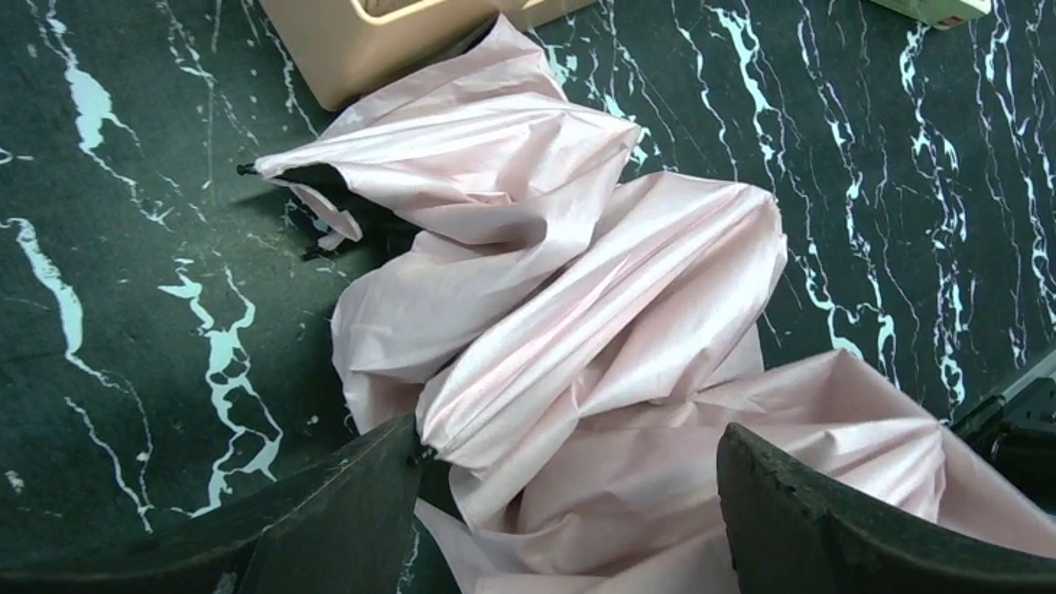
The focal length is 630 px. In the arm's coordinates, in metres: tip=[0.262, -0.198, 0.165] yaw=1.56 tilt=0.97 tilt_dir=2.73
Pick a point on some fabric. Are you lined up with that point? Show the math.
Fabric: pixel (556, 333)
Spot straight below the gripper: (542, 422)
Gap right in the picture ≈ 0.002 m
Gap up in the picture ≈ 0.023 m
Picture right, in the arm's axes = (cos(yaw), sin(yaw)) = (cos(1.56), sin(1.56)) = (0.011, 1.000)
Picture up, in the arm's axes = (-sin(yaw), cos(yaw)) = (-1.000, 0.011)
Move = gap right × picture right + gap up × picture up = 0.002 × (0.011, 1.000) + 0.023 × (-1.000, 0.011) = (-0.023, 0.002) m
New position = tip + move = (0.262, -0.198) + (-0.023, 0.002) = (0.239, -0.196) m
Length of the move = √((-0.023)² + 0.002²) = 0.023 m
Lined up (within 0.02 m)? 0.023 ≥ 0.02, so no
